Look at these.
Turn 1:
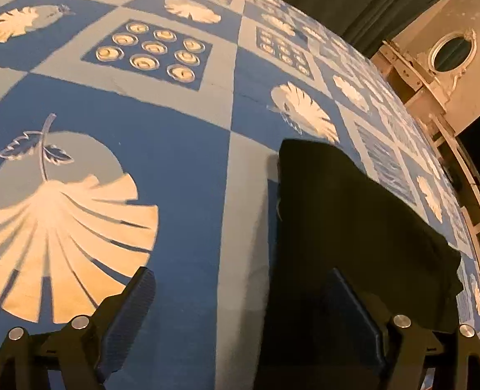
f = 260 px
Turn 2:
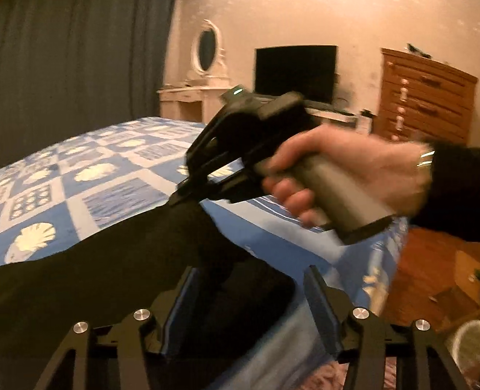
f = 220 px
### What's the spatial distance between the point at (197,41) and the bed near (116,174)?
114.5 in or so.

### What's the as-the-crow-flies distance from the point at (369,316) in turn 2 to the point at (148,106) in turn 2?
It comes to 131.5 in.

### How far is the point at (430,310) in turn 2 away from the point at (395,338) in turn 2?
Around 41.4 in, point to point.

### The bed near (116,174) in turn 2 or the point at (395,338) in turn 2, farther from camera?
Probably the bed near (116,174) in turn 2.

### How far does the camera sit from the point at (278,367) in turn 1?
The camera is 5.3 in from the point at (278,367) in turn 1.

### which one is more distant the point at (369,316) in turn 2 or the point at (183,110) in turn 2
The point at (183,110) in turn 2 is farther.

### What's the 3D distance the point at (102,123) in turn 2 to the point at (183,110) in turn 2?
About 42.9 in, straight-line.

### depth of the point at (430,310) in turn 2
Its depth is about 24.0 in.

